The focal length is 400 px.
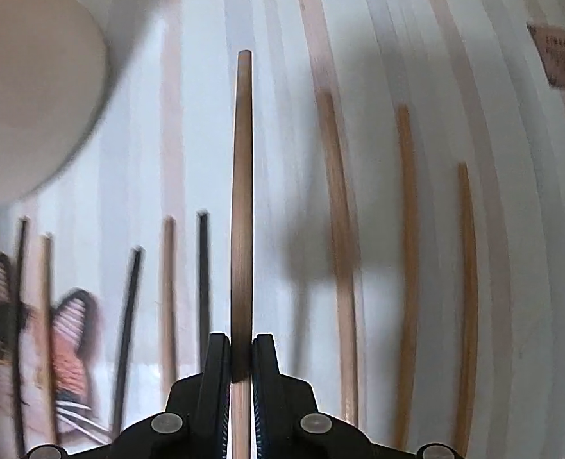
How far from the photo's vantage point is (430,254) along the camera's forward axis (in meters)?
0.191

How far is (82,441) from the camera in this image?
190 millimetres

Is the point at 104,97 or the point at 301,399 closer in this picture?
the point at 301,399

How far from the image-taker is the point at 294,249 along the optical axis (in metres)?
0.196

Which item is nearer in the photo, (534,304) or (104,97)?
(534,304)

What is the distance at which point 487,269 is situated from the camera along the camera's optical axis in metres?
0.188

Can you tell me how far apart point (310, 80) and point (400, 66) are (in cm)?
5.3

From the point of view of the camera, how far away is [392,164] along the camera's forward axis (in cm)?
19.8

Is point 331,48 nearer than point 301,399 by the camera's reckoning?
No

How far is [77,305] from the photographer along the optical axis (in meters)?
0.200

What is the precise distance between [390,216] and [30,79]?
0.606ft

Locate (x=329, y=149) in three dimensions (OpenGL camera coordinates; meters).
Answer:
(0.025, 0.041, -0.201)

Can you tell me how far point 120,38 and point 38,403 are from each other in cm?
24.2

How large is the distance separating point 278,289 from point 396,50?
15.1 cm

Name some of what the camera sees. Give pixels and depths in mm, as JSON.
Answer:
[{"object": "light wooden chopstick", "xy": [241, 207], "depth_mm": 123}]

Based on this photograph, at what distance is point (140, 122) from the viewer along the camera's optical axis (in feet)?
0.691

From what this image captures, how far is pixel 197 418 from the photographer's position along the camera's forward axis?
0.246ft

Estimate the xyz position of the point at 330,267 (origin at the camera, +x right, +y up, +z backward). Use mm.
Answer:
(24, -18, -194)
